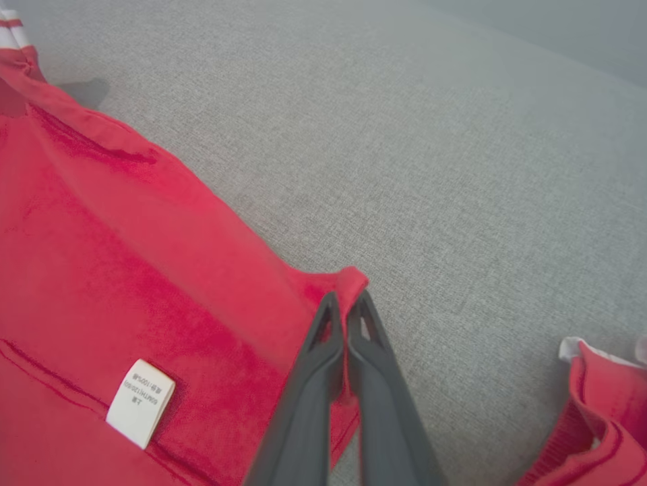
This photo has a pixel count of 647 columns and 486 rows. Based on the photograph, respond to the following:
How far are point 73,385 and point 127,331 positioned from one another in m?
0.035

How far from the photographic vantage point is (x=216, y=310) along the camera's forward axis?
16.3cm

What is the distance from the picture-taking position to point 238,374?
153 millimetres

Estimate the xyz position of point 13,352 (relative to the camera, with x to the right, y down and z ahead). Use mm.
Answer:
(-159, 56, 169)

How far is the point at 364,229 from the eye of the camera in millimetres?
181

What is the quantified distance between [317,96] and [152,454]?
0.227 m

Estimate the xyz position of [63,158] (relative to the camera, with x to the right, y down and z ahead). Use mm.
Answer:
(-158, -51, 212)

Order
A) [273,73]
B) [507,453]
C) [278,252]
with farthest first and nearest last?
[273,73]
[278,252]
[507,453]

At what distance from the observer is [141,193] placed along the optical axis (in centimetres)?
19.5

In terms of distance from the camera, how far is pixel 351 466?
0.133 m

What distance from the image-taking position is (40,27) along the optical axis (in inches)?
13.66

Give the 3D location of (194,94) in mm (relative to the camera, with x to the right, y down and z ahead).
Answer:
(-94, -108, 256)

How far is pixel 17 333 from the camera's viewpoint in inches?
6.90

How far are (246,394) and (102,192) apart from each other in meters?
0.144

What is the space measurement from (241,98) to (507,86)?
0.610 feet

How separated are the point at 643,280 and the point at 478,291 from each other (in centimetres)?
8.4

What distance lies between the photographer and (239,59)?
10.70 inches

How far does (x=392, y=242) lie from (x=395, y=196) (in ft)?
0.099

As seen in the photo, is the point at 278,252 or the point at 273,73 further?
the point at 273,73

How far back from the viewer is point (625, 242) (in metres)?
0.163

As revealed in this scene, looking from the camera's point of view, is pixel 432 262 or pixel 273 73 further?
pixel 273 73

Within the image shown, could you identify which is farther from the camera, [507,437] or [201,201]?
[201,201]

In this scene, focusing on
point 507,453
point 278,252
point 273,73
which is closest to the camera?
point 507,453
